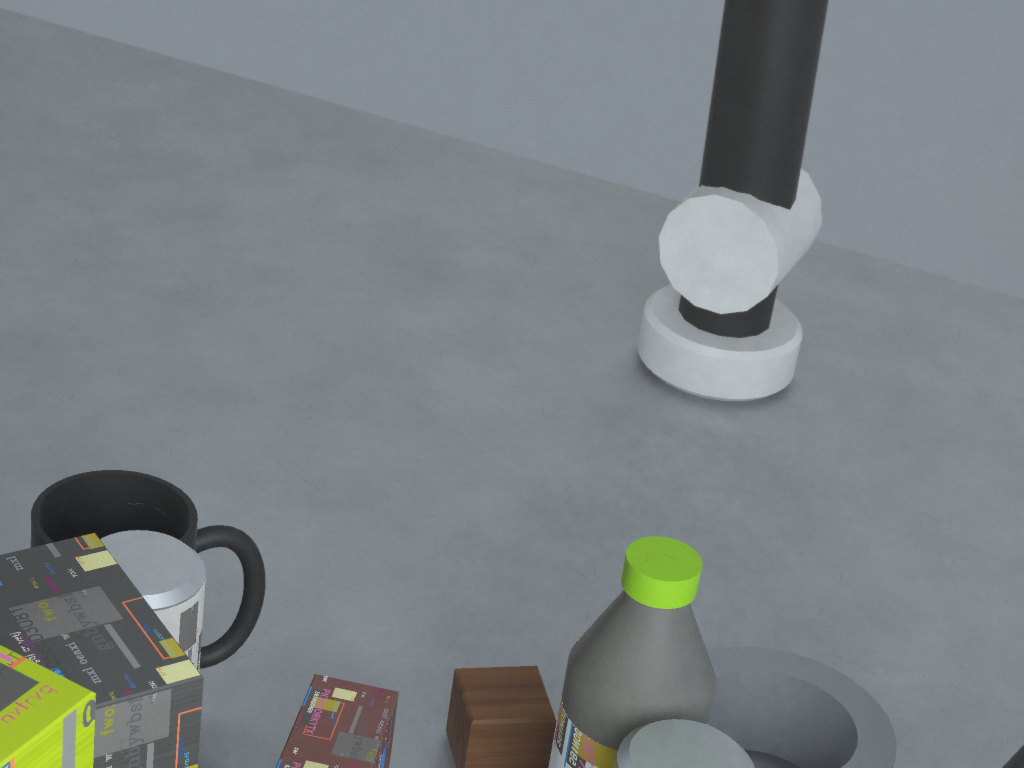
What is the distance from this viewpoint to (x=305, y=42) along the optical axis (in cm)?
377.3

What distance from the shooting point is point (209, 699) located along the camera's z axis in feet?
3.33

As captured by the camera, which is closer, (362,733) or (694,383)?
(362,733)

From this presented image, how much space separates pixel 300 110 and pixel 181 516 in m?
0.70

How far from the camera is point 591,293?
1414 mm

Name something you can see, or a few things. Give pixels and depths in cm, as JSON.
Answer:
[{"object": "bottle", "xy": [636, 659], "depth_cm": 84.0}]

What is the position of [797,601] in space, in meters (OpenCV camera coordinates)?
(0.151, 0.115, 1.143)

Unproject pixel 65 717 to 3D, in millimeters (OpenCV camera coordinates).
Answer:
(-135, 101, 654)

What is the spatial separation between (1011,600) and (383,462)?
0.35 m

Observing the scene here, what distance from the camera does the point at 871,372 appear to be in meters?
1.37

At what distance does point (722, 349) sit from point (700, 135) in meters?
2.38

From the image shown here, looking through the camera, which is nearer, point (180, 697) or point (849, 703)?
point (180, 697)

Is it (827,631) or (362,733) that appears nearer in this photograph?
(362,733)

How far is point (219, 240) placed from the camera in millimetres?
1412

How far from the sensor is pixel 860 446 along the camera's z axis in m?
1.29

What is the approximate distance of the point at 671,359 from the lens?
1.31 metres

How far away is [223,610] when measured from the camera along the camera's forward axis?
1.07m

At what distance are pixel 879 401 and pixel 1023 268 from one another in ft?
6.89
